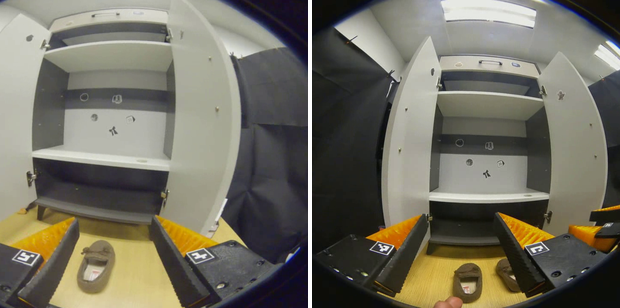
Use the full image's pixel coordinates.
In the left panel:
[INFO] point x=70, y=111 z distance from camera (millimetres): 619
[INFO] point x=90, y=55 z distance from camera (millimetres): 427
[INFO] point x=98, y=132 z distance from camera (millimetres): 657
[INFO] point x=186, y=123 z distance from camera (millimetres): 310
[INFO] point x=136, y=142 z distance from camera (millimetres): 680
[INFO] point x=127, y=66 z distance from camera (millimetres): 567
